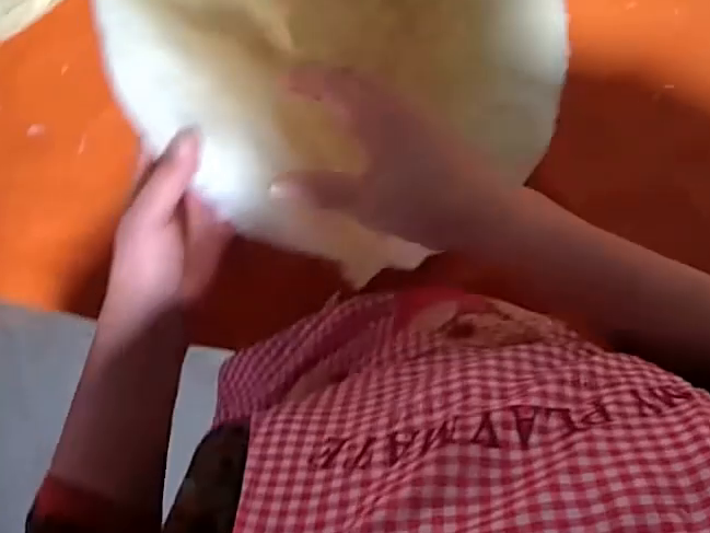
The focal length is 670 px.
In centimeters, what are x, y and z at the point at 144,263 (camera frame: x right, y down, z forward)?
(-12.5, 0.1, 38.8)

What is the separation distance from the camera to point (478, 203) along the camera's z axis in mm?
357

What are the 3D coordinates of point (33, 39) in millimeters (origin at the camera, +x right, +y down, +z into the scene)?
(-280, -186, 508)

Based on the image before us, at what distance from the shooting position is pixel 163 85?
0.380 metres

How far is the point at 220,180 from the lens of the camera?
1.294 ft

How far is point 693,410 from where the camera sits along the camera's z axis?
0.277 m

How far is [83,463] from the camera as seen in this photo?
1.207ft

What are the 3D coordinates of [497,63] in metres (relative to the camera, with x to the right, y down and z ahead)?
(0.117, -0.162, 0.520)

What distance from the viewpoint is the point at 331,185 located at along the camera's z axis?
13.55 inches

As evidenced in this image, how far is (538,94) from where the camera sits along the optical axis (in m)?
0.529

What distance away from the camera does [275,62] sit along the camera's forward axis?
465 mm

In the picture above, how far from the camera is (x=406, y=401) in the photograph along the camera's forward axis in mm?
326

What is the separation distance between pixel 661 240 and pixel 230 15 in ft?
1.372
